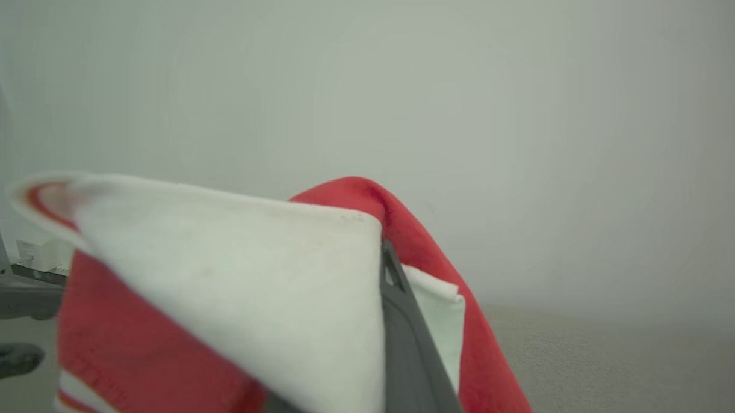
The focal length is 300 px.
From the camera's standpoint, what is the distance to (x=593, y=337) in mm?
346

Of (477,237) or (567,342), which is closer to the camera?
(567,342)

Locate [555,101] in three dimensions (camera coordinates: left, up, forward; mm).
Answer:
(-357, 201, 561)

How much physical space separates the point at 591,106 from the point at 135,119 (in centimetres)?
96.6

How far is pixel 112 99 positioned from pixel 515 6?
2.831 ft

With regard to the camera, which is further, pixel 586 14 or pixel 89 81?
pixel 89 81

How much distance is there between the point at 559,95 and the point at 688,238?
0.440 metres

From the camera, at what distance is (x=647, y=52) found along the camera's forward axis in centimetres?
51.8

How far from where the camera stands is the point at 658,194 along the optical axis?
1.897 feet

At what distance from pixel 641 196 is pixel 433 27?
54.3 cm

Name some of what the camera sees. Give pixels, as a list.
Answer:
- red garment (142,349)

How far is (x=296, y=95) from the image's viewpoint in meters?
0.618

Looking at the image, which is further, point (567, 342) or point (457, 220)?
point (457, 220)

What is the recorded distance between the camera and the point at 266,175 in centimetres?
67.1

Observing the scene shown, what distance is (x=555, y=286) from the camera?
0.664m

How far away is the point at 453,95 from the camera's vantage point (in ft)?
1.910

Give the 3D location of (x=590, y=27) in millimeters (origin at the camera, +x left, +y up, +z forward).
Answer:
(-399, 323, 522)

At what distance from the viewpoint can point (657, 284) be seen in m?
0.632
